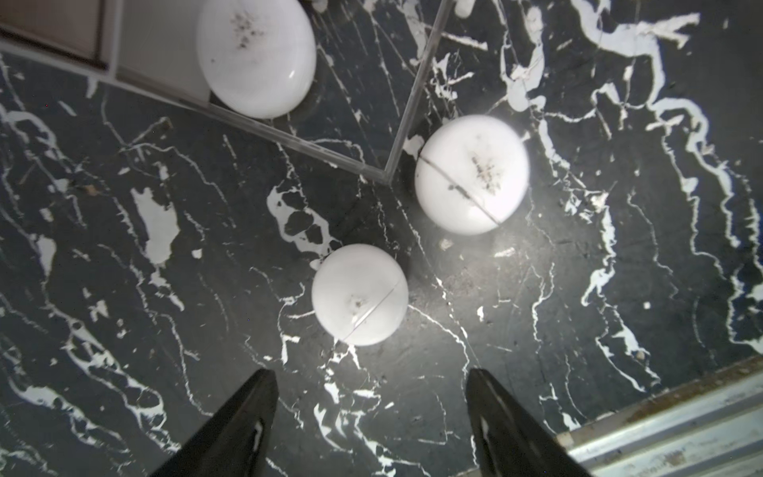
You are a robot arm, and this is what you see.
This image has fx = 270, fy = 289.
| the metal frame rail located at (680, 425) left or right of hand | Right |
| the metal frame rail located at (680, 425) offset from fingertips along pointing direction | 2.9 centimeters |
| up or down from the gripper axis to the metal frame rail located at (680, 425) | Down |
